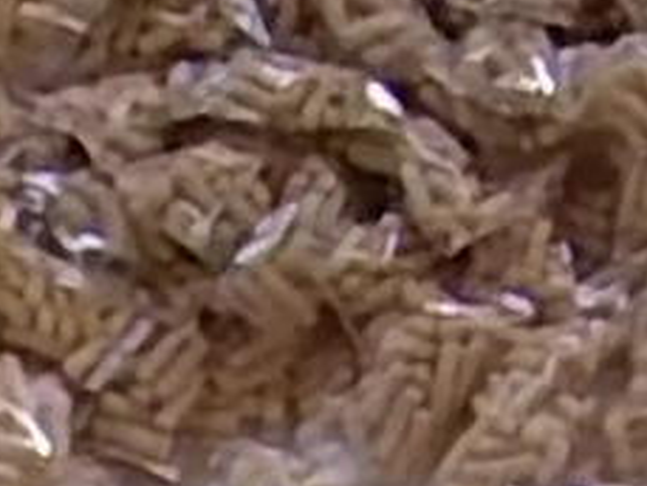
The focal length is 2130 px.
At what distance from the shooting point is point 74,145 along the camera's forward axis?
1.05 metres

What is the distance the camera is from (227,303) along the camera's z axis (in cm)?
103.1

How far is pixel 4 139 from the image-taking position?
3.472 feet

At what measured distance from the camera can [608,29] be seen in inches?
44.78

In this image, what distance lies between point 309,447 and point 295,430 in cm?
1.4

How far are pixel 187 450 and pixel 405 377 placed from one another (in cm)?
10.7

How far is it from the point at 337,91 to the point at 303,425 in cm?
17.0

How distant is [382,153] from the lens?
42.30 inches

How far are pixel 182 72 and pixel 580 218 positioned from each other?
8.90 inches

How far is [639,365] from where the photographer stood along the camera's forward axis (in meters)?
1.00

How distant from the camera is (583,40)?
110.4 cm

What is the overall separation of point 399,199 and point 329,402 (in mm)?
110

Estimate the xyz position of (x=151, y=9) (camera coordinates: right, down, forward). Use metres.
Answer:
(-0.086, -0.118, 1.093)

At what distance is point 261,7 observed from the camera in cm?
111.2

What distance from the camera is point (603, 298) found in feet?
3.43

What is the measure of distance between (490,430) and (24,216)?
0.796ft

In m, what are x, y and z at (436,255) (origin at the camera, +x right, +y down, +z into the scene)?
(0.056, 0.006, 1.057)

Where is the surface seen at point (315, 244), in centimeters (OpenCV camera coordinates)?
(-0.4, 0.1, 104.6)
